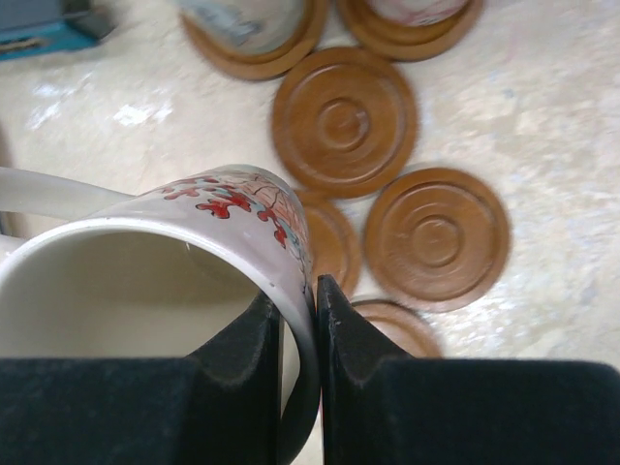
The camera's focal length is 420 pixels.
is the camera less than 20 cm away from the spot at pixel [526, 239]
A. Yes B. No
B. No
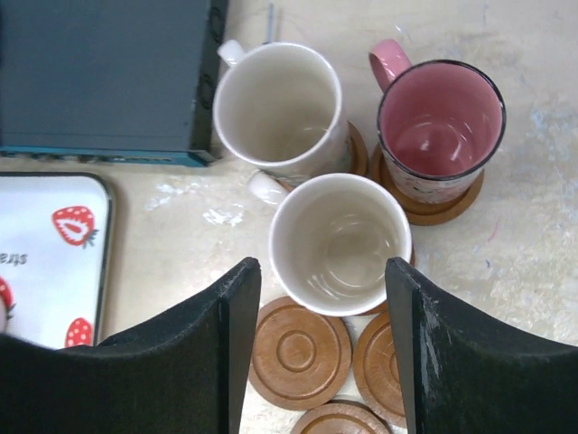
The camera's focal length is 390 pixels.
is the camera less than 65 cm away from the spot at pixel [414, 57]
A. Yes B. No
A. Yes
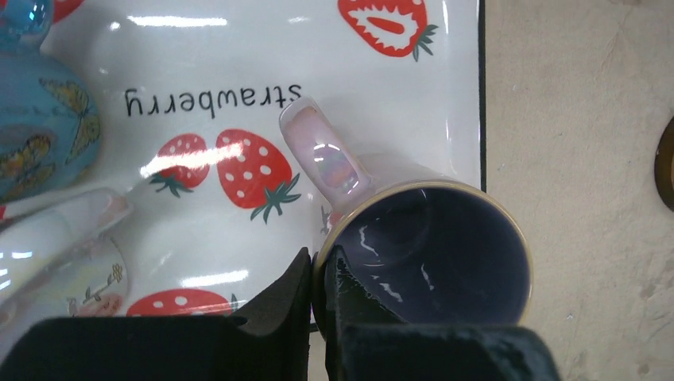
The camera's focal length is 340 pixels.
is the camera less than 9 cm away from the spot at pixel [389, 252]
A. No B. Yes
A. No
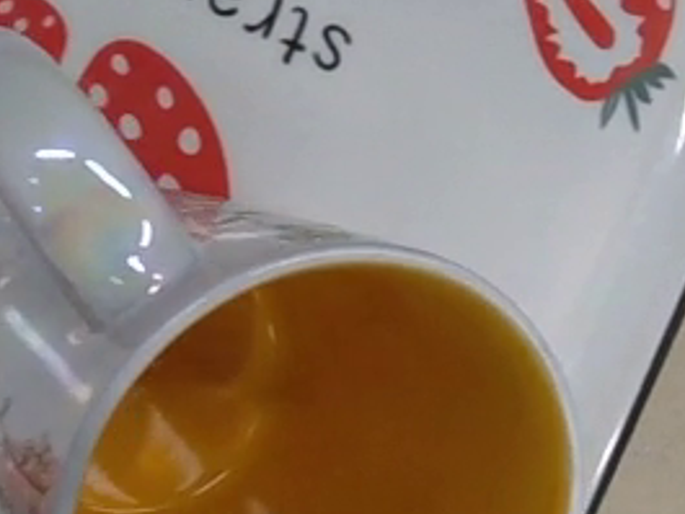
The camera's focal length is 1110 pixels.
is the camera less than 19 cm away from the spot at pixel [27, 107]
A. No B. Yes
B. Yes
